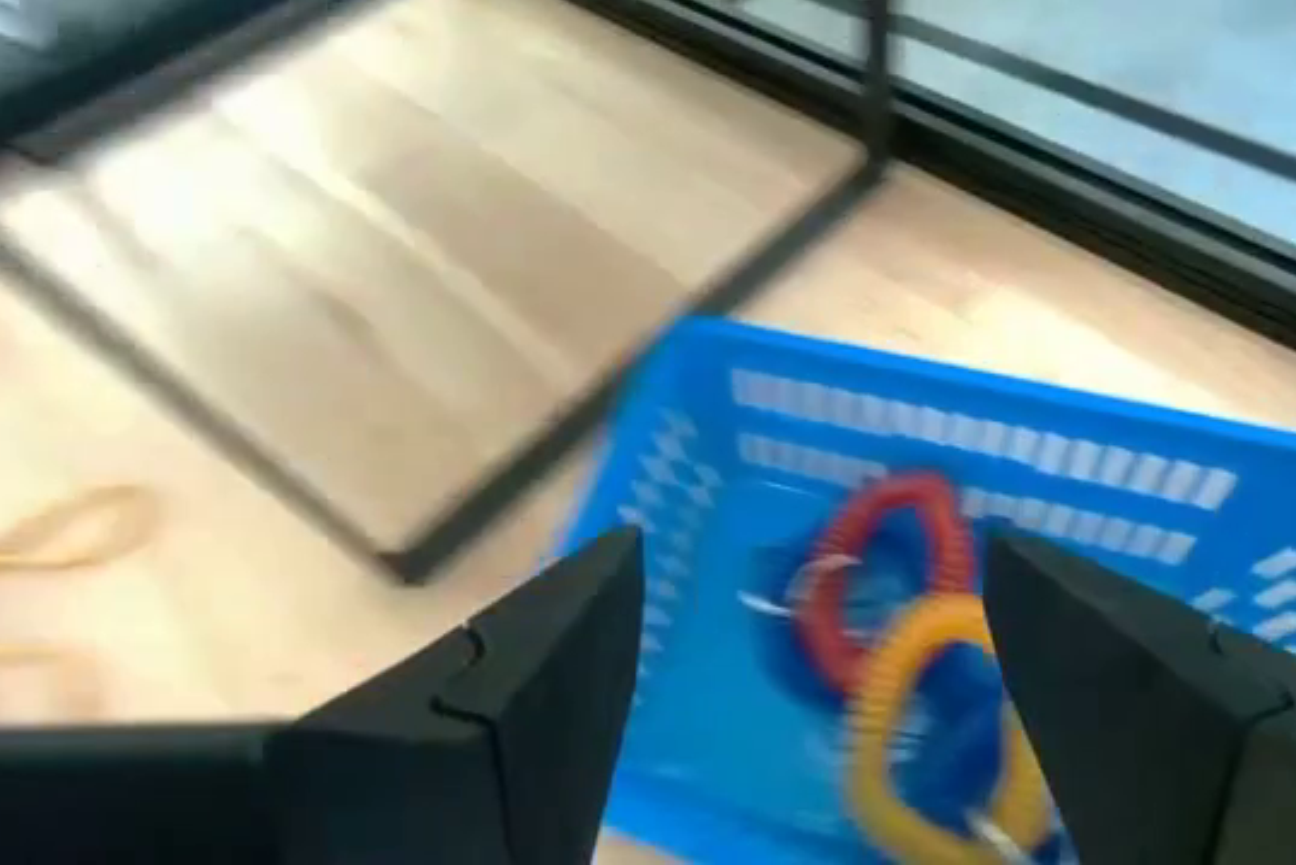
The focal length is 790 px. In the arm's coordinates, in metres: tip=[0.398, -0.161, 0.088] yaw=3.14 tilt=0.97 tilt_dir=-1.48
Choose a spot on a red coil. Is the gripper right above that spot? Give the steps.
Red coil: pixel (878, 565)
Where the gripper would land: (845, 733)
Gap right in the picture ≈ 0.012 m
Gap up in the picture ≈ 0.040 m
Picture right, in the arm's axes = (cos(yaw), sin(yaw)) = (cos(3.14), sin(3.14)) = (-1.000, 0.002)
Picture up, in the arm's axes = (-sin(yaw), cos(yaw)) = (-0.002, -1.000)
Move = gap right * picture right + gap up * picture up = 0.012 * (-1.000, 0.002) + 0.040 * (-0.002, -1.000) = (-0.012, -0.040) m
New position = tip + move = (0.398, -0.161) + (-0.012, -0.040) = (0.386, -0.201) m
Length of the move = sqrt((-0.012)^2 + (-0.040)^2) = 0.042 m
Lined up (within 0.02 m)? 0.042 >= 0.02, so no
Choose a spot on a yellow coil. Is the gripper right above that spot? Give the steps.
Yellow coil: pixel (933, 699)
Where the gripper would land: (845, 733)
Gap right in the picture ≈ 0.020 m
Gap up in the picture ≈ 0.002 m
Picture right, in the arm's axes = (cos(yaw), sin(yaw)) = (cos(3.14), sin(3.14)) = (-1.000, 0.002)
Picture up, in the arm's axes = (-sin(yaw), cos(yaw)) = (-0.002, -1.000)
Move = gap right * picture right + gap up * picture up = 0.020 * (-1.000, 0.002) + 0.002 * (-0.002, -1.000) = (-0.020, -0.002) m
New position = tip + move = (0.398, -0.161) + (-0.020, -0.002) = (0.378, -0.163) m
Length of the move = sqrt((-0.020)^2 + (-0.002)^2) = 0.02010 m
Lined up (within 0.02 m)? 0.02010 >= 0.02, so no
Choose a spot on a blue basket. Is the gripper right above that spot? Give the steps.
Blue basket: pixel (993, 483)
Where the gripper would land: (845, 733)
Gap right in the picture ≈ 0.042 m
Gap up in the picture ≈ 0.054 m
Picture right, in the arm's axes = (cos(yaw), sin(yaw)) = (cos(3.14), sin(3.14)) = (-1.000, 0.002)
Picture up, in the arm's axes = (-sin(yaw), cos(yaw)) = (-0.002, -1.000)
Move = gap right * picture right + gap up * picture up = 0.042 * (-1.000, 0.002) + 0.054 * (-0.002, -1.000) = (-0.042, -0.054) m
New position = tip + move = (0.398, -0.161) + (-0.042, -0.054) = (0.356, -0.215) m
Length of the move = sqrt((-0.042)^2 + (-0.054)^2) = 0.068 m
Lined up (within 0.02 m)? 0.068 >= 0.02, so no
